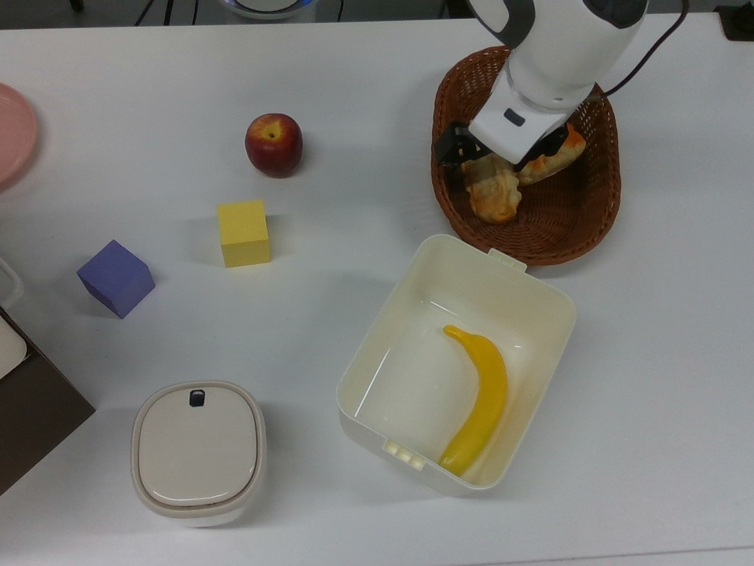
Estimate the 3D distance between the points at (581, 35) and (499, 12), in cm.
8.7
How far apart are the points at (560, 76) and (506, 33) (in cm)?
6.6
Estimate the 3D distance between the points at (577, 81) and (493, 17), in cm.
9.8
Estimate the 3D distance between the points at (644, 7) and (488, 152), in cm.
26.4
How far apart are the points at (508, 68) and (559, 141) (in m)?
0.17
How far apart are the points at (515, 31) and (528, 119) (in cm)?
9.1
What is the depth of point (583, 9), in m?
0.58
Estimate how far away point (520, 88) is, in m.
0.69
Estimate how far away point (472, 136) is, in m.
0.81
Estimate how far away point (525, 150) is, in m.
0.70
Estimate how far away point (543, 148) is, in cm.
86.8
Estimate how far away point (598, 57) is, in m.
0.61
